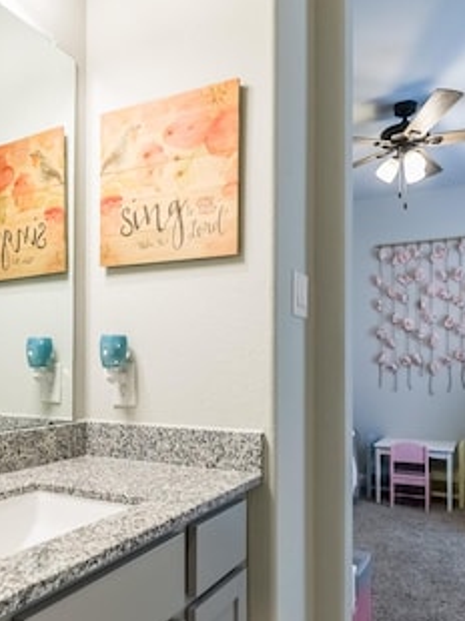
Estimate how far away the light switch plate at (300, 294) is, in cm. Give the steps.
Opposite edges: (300, 271), (300, 318)
Physical span ≈ 13.5 cm
Span in the image = 318 − 271 = 47 px
Focal length ≈ 530 px
Depth = focal length × physical span ÷ span in the image = 530 × 13.5 ÷ 47 = 152.2 cm
